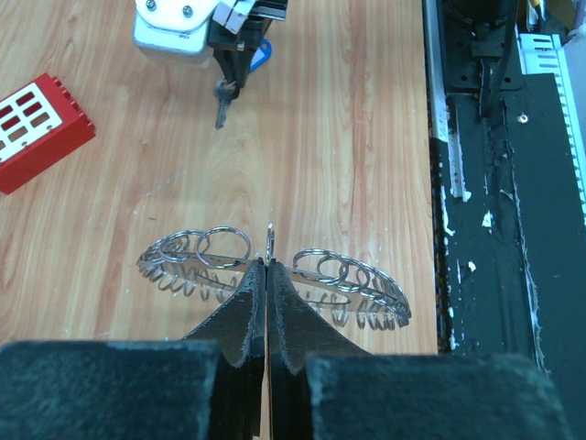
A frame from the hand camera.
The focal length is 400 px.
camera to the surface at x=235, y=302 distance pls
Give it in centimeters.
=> Depth: 10.3 centimeters.
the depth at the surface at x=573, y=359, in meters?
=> Roughly 0.306 meters.
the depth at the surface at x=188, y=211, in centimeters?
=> 34.1 centimeters.
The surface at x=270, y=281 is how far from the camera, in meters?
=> I'd estimate 0.122 meters.
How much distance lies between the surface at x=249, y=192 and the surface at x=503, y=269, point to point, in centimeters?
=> Estimated: 22.0 centimeters.
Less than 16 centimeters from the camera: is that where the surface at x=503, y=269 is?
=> no
